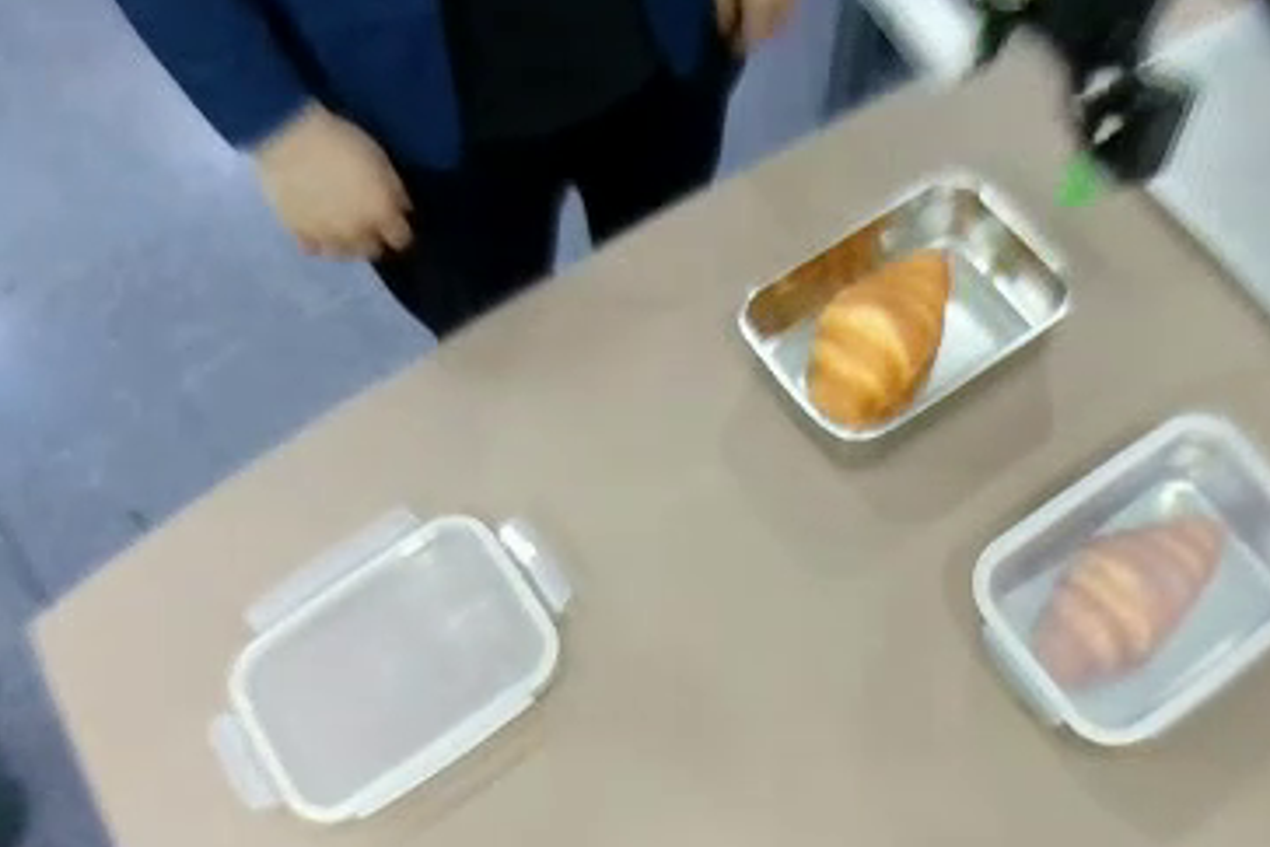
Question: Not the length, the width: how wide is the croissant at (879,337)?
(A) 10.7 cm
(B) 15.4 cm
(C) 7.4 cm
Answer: (C)

